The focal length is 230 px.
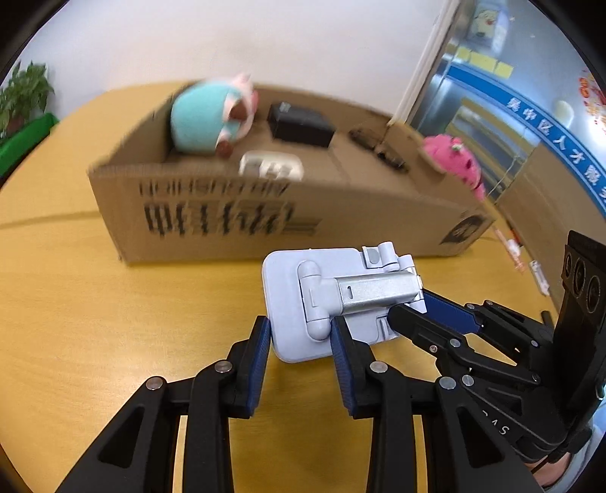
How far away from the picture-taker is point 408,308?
128 mm

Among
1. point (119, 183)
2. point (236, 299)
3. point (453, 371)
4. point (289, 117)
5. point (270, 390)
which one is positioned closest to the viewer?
point (453, 371)

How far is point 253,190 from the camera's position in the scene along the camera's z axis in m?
0.140

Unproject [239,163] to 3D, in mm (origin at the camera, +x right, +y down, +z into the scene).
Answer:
(-79, -127, 279)

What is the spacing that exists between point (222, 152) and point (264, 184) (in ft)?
0.437

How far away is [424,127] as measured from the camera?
2.957 ft

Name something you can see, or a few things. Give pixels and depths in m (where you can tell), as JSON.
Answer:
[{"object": "glass door", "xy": [492, 114]}, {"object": "pink plush", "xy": [455, 159], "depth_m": 0.437}, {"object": "long cardboard box", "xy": [227, 224], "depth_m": 0.158}, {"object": "black box", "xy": [301, 123], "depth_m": 0.328}, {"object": "pale blue folding phone stand", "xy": [299, 303], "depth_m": 0.125}]

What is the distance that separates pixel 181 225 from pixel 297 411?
152 millimetres

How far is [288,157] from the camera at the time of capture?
0.294 m

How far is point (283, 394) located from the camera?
0.141 m

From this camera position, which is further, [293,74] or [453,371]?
[293,74]

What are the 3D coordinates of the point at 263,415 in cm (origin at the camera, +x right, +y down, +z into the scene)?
(-2.5, 10.3, 12.9)

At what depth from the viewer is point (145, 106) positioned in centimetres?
38.3

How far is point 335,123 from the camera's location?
0.432 meters

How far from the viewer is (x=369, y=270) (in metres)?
0.151

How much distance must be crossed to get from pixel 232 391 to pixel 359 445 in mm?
124

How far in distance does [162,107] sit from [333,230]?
9.48 inches

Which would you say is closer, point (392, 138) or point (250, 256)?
point (250, 256)
